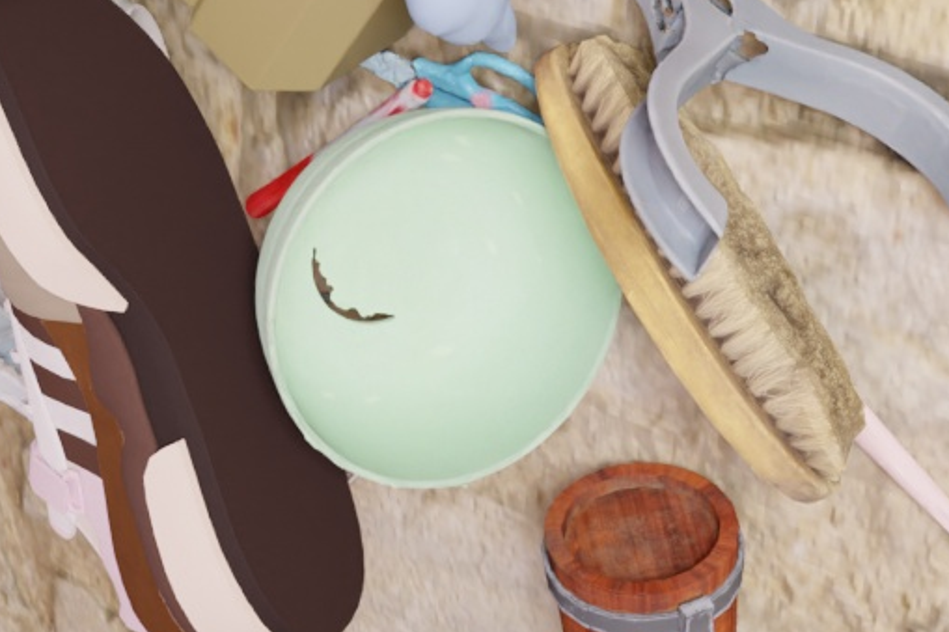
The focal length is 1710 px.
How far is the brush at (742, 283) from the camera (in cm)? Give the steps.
Edge pixels: (562, 44), (831, 493)
Physical size across the line of sight ≈ 19.5 cm
Size in pixels = √((831 - 562)² + (493 - 44)²) = 523 px
Distance = focal length · physical size / size in pixels = 1710 · 19.5 / 523 = 63.8 cm
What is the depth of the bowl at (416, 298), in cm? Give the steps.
Edge pixels: (442, 108), (442, 487)
Physical size across the line of sight ≈ 15.0 cm
Size in pixels = 487 - 108 = 379 px
Distance = focal length · physical size / size in pixels = 1710 · 15.0 / 379 = 67.7 cm
